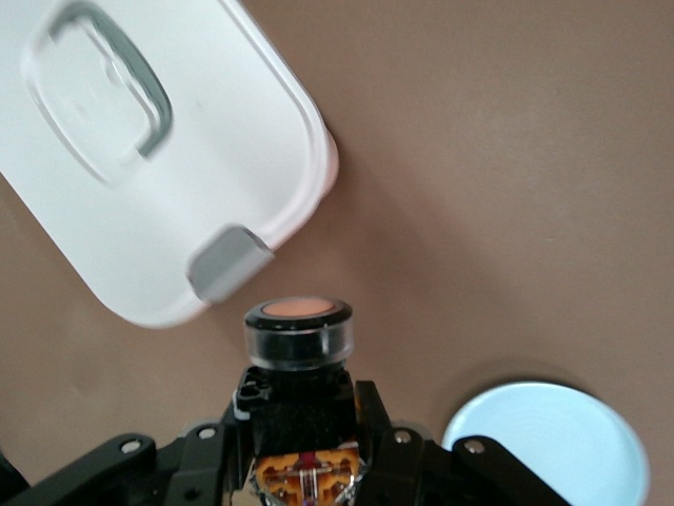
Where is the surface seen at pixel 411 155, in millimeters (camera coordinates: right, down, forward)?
(70, -96, 395)

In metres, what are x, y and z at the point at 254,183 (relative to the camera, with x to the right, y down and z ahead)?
(-0.058, -0.048, 0.276)

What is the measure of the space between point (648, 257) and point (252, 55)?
36.9 centimetres

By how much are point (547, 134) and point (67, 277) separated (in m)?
0.59

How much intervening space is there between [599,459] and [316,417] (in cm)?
40.6

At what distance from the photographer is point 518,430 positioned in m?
0.41

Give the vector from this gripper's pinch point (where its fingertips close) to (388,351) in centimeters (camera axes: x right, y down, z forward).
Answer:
(6.3, 4.5, 27.9)

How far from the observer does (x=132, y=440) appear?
112 mm

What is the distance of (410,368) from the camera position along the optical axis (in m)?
0.44

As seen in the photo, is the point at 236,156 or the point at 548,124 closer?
the point at 236,156

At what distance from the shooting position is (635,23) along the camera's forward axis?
1.080 feet

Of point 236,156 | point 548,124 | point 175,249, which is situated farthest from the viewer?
point 548,124

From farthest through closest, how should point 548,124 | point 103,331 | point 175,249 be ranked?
1. point 103,331
2. point 548,124
3. point 175,249

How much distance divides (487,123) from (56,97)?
0.36 meters

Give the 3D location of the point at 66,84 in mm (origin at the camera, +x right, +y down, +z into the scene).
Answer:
(-204, -127, 303)

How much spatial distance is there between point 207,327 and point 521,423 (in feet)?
1.20

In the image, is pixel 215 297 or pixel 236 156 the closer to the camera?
pixel 236 156

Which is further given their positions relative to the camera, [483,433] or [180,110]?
[483,433]

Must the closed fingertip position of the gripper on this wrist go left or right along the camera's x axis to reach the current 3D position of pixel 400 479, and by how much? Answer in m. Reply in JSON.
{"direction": "right", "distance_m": 0.025}

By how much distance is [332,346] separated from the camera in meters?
0.13

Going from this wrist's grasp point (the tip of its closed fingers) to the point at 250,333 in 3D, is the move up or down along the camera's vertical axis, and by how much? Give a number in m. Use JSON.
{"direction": "up", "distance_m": 0.034}

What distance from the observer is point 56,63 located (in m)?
0.30

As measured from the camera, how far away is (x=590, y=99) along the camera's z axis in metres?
0.35

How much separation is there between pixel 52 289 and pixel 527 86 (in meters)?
0.62

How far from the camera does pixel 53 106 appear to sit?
30.9cm

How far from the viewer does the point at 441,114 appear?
38.1cm

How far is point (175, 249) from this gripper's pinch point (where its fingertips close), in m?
0.19
